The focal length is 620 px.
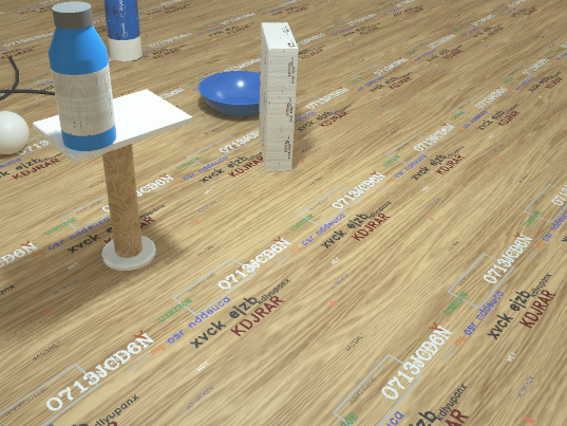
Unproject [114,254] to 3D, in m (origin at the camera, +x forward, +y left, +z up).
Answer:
(0.661, 0.181, -0.044)

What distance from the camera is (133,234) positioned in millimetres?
643

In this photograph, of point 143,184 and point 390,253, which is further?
point 143,184

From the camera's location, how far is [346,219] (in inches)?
29.30

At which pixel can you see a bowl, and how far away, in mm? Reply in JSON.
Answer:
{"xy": [232, 92], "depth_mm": 1008}

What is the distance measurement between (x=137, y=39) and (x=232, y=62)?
181 millimetres

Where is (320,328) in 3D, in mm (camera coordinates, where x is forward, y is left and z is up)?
(598, -35, -109)

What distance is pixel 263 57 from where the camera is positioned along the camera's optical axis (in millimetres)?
791

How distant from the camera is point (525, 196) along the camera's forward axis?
2.631 feet

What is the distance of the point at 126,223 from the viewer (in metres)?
0.631

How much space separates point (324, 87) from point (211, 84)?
0.201 meters

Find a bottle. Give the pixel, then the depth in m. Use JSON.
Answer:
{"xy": [120, 0], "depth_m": 1.062}

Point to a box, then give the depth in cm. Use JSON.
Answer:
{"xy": [277, 95], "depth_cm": 76.2}

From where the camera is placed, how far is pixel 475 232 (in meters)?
0.734

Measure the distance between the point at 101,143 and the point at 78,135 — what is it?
0.021 m

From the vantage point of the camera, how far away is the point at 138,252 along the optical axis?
661mm

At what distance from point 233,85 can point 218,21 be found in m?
0.387

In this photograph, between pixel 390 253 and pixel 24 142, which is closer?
pixel 390 253

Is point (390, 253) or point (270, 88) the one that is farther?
point (270, 88)

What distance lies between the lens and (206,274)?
65.3cm
